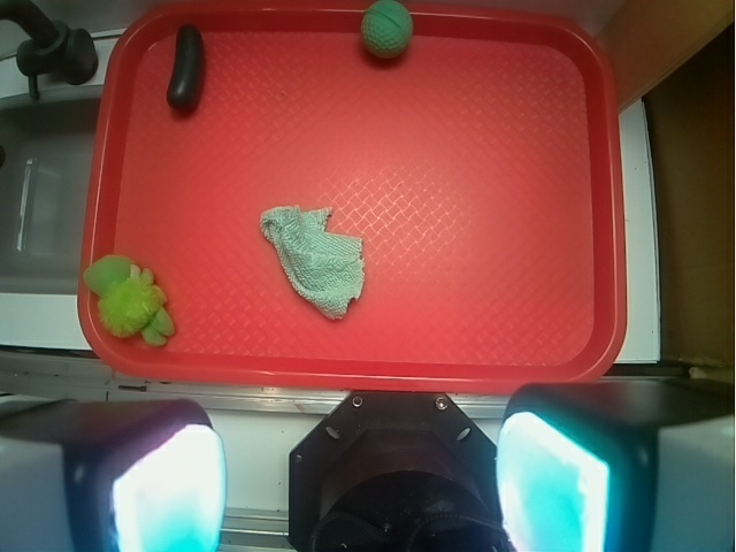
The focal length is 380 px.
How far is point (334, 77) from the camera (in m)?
0.312
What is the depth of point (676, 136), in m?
0.273
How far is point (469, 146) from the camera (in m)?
0.303
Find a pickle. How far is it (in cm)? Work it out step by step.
Location: (184, 68)
Edges: (173, 67), (204, 72)
Size in pixels = sqrt((204 - 173)^2 + (72 - 67)^2) = 31 px
True size ≈ 2.4 cm
Distance = focal length * true size / size in pixels = 380 * 2.4 / 31 = 29.4 cm
